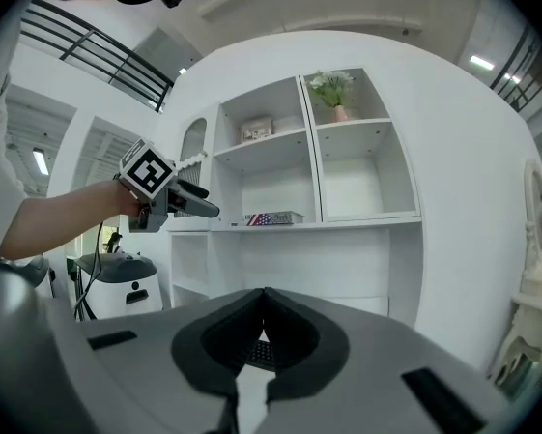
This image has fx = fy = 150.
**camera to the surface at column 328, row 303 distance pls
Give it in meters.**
Around 0.081 m.

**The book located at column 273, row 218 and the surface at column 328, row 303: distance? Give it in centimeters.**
Around 34.9 cm.

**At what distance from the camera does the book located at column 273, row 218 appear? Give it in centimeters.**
Around 42.6 cm.

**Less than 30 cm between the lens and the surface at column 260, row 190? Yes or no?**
No.

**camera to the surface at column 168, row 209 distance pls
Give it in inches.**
Around 9.3 in.

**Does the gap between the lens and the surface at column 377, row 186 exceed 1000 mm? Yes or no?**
No.

